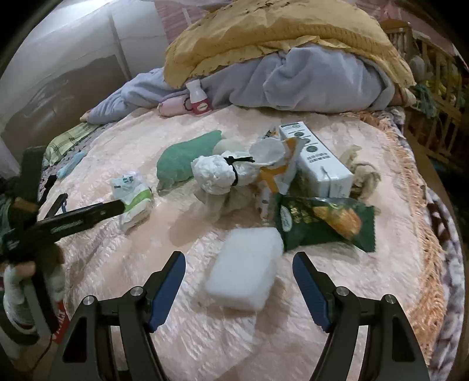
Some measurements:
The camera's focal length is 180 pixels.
### To move the white carton seen at column 319, row 158 farther from the middle of the picture, which way would it have to go, left or right? Return JSON.
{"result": "right"}

### Which border of the frame, right or left, lies furthest from the green snack bag seen at column 325, row 222? Return JSON.
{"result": "left"}

